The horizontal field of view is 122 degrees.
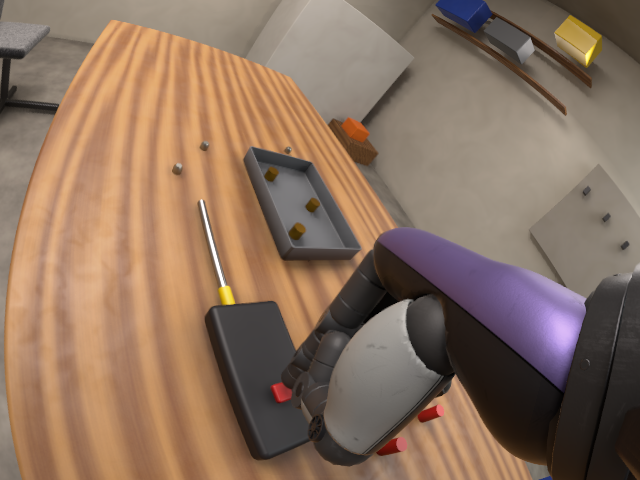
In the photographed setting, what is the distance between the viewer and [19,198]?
2.765ft

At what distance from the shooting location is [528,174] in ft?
7.360

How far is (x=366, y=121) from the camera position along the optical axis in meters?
3.678

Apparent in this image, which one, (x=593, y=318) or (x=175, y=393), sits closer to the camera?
(x=593, y=318)

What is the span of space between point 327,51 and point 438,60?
1411mm

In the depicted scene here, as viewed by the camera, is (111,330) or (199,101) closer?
(111,330)

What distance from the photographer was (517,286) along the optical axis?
91 mm

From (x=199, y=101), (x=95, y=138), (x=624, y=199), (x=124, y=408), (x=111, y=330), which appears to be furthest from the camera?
(x=624, y=199)

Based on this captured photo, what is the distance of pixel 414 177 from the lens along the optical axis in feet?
10.376

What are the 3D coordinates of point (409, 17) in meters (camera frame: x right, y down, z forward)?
(1.136, -2.825, 2.975)

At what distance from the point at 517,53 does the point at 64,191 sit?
295.7cm

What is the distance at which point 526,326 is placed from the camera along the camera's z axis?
76 millimetres

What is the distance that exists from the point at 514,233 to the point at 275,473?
280.0 cm

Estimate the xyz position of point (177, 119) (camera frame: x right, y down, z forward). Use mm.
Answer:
(-283, -239, 519)

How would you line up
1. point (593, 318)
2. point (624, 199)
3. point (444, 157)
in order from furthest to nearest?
point (444, 157) > point (624, 199) > point (593, 318)

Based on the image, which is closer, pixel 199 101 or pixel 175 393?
pixel 175 393

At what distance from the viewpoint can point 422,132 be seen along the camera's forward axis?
3.084m

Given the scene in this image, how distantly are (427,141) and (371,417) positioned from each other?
3.348 meters

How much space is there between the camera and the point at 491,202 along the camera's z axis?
2.522 m

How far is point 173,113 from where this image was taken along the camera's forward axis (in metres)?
0.523

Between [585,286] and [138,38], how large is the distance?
3.117 meters

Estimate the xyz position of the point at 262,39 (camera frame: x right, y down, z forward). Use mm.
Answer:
(-564, -1966, 2462)

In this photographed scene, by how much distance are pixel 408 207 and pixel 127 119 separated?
3083 millimetres
